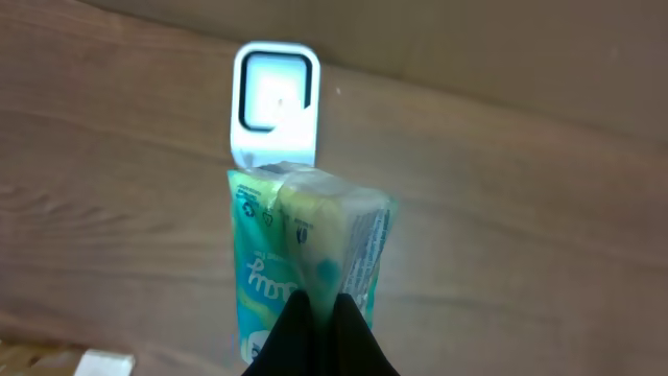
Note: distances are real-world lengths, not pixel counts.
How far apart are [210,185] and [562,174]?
43.3 cm

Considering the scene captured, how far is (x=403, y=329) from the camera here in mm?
362

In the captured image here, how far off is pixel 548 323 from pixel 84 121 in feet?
1.941

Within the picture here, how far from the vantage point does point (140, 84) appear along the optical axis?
16.88 inches

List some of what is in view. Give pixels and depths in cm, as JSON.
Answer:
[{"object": "white scanner", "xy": [275, 104], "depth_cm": 34.9}, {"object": "green packet", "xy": [303, 251], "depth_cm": 9.0}]

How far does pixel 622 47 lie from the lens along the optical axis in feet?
1.066

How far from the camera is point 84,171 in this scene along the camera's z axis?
0.393 m

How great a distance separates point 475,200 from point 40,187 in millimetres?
509

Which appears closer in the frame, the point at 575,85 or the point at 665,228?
the point at 575,85

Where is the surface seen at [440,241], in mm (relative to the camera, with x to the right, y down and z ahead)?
(127, 64, 391)

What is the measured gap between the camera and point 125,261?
1.205ft

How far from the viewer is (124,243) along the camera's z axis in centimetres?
37.2

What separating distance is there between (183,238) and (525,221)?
399 millimetres

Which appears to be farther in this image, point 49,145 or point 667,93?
point 49,145

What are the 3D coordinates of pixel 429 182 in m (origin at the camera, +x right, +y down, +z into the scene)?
(0.119, -0.005, 0.411)

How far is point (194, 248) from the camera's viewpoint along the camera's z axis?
0.375m

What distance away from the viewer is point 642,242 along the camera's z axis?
0.402 meters
